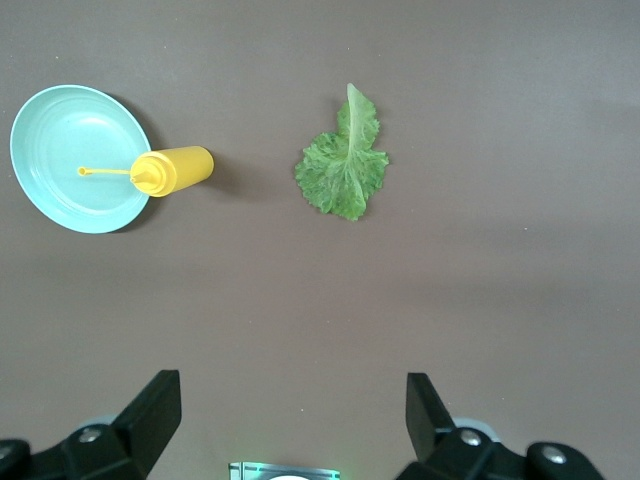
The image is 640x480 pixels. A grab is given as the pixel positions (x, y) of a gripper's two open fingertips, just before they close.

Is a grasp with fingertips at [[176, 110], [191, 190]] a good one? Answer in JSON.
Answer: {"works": false, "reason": "slips"}

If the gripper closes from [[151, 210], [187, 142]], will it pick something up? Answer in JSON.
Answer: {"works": true}

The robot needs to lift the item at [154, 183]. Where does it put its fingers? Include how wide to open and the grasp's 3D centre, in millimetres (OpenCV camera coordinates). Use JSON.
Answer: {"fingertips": [[151, 142], [171, 202]], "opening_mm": 67, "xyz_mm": [-176, -76, 421]}

